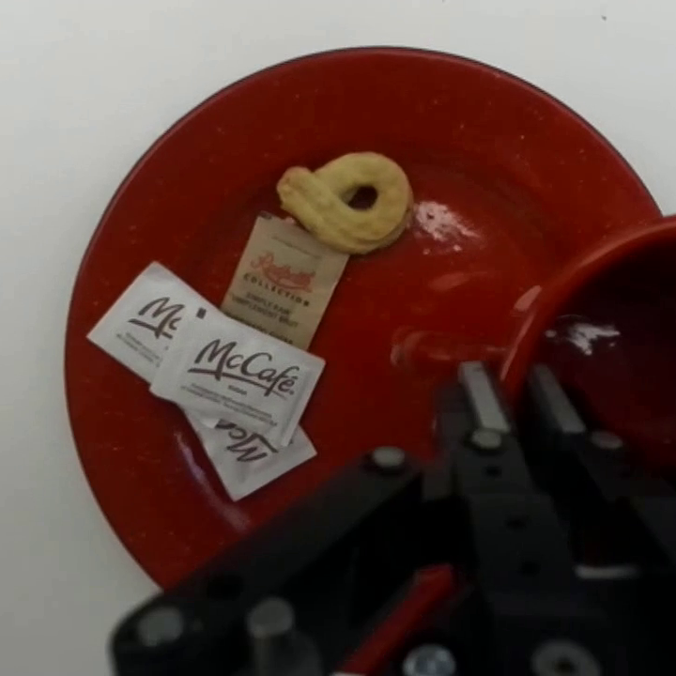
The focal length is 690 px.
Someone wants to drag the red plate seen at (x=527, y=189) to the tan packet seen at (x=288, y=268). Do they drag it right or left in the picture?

left

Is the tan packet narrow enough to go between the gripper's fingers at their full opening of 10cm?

yes

